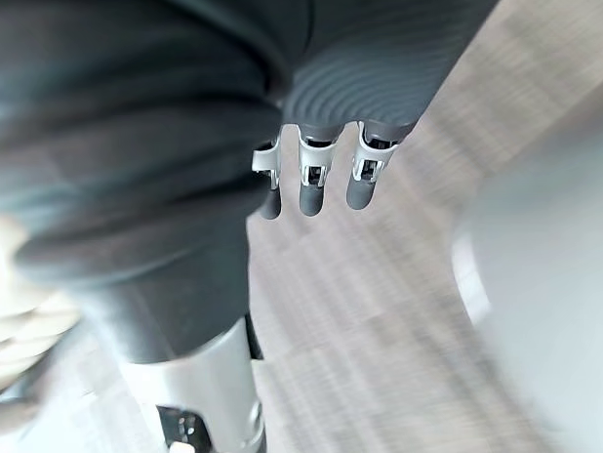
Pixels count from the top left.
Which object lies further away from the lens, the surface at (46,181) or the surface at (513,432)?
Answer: surface at (513,432)
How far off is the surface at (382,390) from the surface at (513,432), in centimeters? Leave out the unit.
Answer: 21.1
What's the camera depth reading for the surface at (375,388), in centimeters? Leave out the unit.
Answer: 57.4
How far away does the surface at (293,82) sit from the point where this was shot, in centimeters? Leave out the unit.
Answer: 6.6
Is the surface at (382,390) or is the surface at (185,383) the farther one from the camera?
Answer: surface at (382,390)
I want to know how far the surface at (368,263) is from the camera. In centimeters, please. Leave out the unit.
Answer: 59.6
